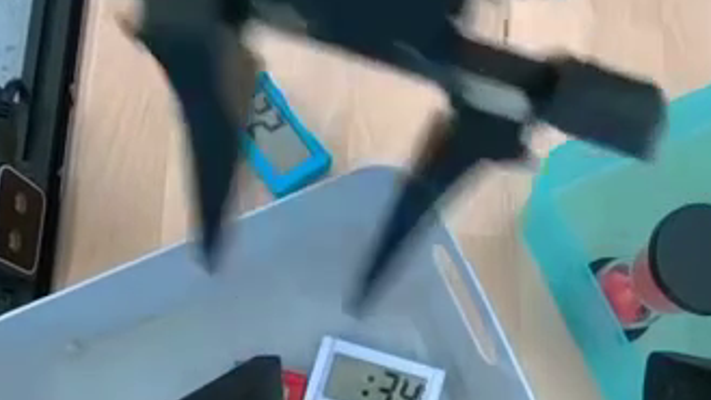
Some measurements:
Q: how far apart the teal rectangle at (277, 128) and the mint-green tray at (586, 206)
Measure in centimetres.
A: 17.4 centimetres
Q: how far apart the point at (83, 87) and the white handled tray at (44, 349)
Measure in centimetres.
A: 14.7 centimetres
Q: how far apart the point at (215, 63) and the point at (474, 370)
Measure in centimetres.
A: 18.9 centimetres
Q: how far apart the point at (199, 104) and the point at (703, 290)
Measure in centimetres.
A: 20.3 centimetres
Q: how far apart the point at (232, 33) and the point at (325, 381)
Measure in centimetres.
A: 18.3 centimetres
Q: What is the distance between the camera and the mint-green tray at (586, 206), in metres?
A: 0.386 metres
